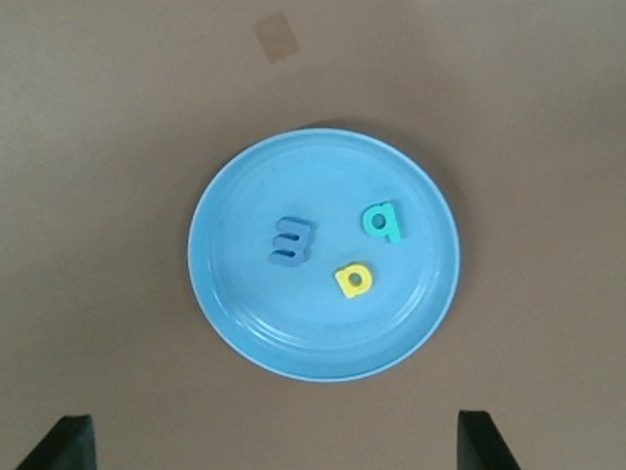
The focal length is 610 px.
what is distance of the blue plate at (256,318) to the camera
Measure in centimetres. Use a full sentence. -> By my estimate, the blue plate at (256,318) is 48.5 cm from the camera.
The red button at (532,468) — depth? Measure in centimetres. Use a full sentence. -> I can't find the red button in this picture.
